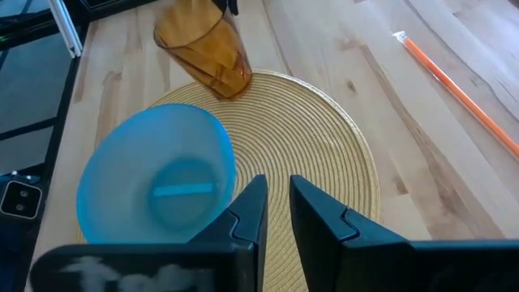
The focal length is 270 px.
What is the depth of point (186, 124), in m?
0.315
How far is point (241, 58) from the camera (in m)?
0.329
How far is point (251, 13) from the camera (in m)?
0.475
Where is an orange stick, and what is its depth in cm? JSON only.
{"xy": [420, 56], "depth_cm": 35.4}
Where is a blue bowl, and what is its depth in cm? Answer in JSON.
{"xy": [156, 189], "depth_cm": 33.0}
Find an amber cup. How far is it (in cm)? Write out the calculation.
Location: (186, 24)
Opposite edges: (186, 70), (232, 19)
Size in pixels = sqrt((232 - 186)^2 + (70 - 19)^2) = 69 px
Actual size ≈ 7.6 cm
Distance from the camera = focal length * actual size / size in pixels = 270 * 7.6 / 69 = 29.7 cm
